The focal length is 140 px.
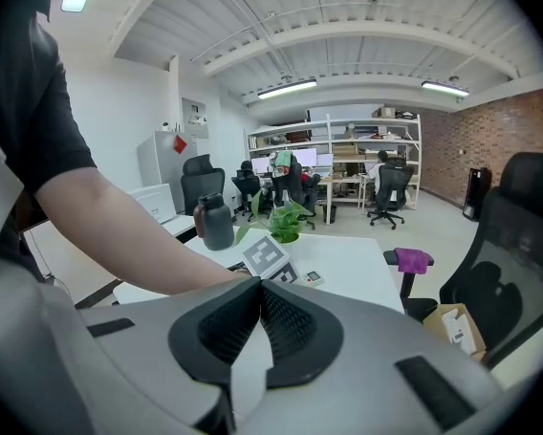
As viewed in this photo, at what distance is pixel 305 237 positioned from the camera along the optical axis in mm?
606

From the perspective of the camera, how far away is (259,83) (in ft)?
7.87

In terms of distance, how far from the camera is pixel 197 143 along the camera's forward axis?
179.4 cm

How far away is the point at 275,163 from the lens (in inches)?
67.00

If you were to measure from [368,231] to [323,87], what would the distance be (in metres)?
3.17

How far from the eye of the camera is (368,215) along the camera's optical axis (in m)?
2.38

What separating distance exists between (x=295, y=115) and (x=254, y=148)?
1884 millimetres

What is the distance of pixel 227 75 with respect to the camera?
1.90 metres

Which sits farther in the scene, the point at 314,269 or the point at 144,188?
the point at 144,188

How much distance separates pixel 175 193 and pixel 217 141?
1413 millimetres

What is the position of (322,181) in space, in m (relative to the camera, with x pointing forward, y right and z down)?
(2.149, 0.801, -0.557)

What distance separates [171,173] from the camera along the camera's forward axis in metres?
1.20

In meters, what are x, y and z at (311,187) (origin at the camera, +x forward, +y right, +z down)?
(2.057, 0.585, -0.429)

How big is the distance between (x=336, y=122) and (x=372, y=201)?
1.75m

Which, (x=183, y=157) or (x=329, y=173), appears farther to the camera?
(x=329, y=173)

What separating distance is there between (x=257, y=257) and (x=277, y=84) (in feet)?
12.54

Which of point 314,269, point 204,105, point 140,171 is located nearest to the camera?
point 314,269

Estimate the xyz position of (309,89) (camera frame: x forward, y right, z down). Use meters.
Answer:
(2.608, 0.941, -2.961)

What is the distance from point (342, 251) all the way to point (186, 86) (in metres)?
2.61

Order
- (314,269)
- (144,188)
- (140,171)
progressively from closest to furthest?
(314,269), (144,188), (140,171)

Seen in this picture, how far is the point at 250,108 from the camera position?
3.29m

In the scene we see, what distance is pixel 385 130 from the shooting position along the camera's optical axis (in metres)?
2.74

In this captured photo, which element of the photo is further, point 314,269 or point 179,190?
point 179,190
